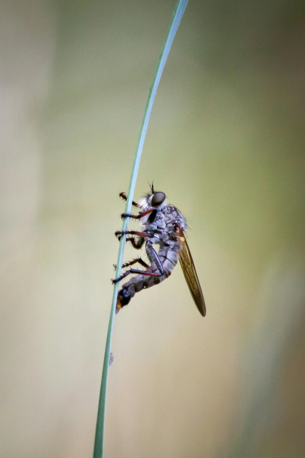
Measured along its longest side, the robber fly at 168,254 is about 1.8 cm.
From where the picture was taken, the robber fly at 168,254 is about 4.6 cm away.
